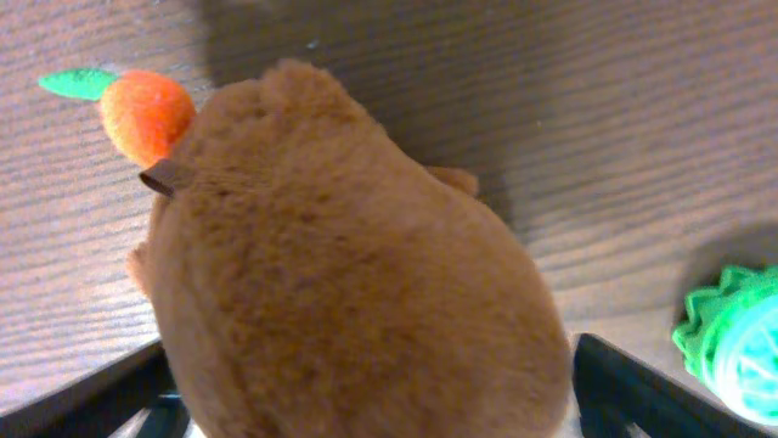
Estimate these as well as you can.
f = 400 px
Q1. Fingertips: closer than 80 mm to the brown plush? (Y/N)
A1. Y

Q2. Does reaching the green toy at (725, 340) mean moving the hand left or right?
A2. right

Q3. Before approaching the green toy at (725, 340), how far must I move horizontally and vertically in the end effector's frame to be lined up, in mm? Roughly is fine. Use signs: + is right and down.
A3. [115, 21]

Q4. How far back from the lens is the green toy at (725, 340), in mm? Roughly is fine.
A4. 132

